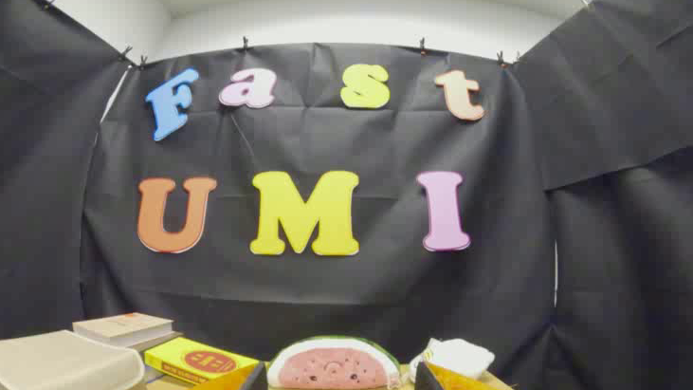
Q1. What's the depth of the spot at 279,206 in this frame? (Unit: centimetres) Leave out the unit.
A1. 100.6

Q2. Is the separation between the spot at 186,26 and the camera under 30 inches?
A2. No

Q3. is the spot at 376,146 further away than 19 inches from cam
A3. Yes

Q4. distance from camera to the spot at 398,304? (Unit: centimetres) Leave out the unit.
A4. 90.4

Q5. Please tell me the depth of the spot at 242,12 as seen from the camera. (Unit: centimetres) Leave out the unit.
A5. 139.5

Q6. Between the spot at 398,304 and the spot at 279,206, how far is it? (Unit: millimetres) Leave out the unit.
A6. 537

